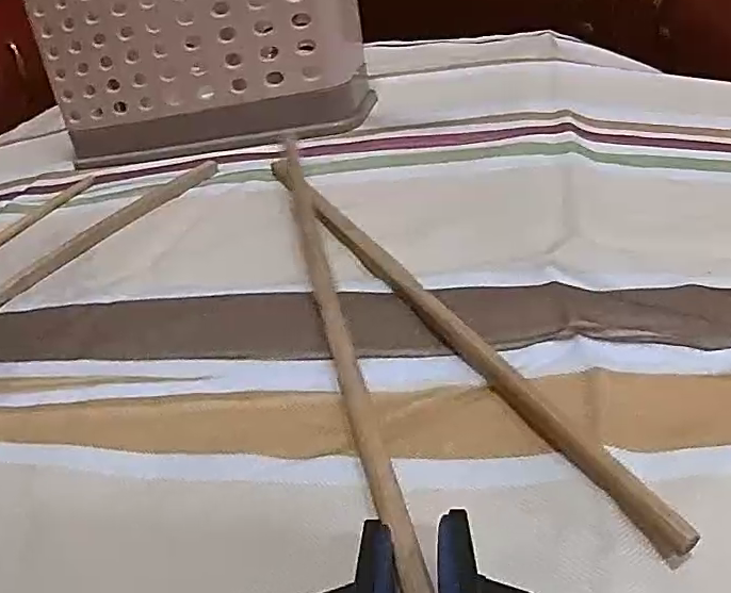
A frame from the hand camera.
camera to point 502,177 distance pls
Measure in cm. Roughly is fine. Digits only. 25
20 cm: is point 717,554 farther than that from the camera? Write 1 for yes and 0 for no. 0
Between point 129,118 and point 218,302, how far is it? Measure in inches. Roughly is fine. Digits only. 7
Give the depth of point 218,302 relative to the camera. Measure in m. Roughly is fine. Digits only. 0.21
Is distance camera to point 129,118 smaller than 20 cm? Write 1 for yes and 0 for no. 0
